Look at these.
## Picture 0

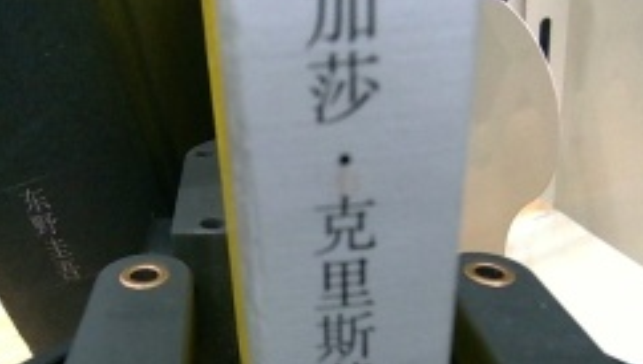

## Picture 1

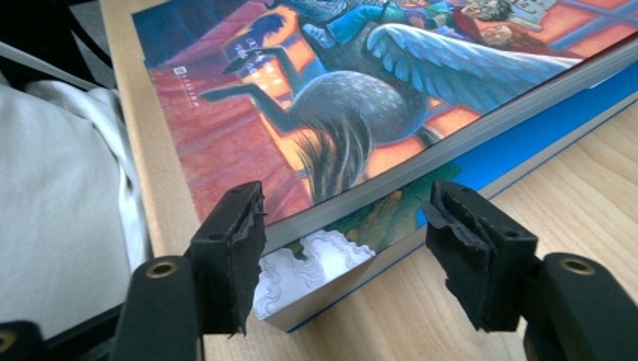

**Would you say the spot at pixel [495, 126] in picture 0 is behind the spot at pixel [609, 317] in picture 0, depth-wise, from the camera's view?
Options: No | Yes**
No

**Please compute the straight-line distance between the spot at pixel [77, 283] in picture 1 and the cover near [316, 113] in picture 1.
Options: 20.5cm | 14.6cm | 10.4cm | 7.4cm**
14.6cm

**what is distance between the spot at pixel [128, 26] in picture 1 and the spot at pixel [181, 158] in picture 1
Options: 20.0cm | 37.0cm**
20.0cm

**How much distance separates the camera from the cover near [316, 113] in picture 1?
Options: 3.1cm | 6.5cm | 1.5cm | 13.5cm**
13.5cm

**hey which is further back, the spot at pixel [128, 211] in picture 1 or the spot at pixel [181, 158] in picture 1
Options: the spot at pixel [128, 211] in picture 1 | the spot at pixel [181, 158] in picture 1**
the spot at pixel [128, 211] in picture 1

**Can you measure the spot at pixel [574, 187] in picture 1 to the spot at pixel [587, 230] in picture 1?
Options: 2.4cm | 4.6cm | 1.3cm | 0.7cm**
2.4cm

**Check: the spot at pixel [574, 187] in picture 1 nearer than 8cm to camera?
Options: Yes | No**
No

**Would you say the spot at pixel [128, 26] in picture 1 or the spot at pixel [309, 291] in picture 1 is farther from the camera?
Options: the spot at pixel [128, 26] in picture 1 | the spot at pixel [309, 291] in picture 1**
the spot at pixel [128, 26] in picture 1

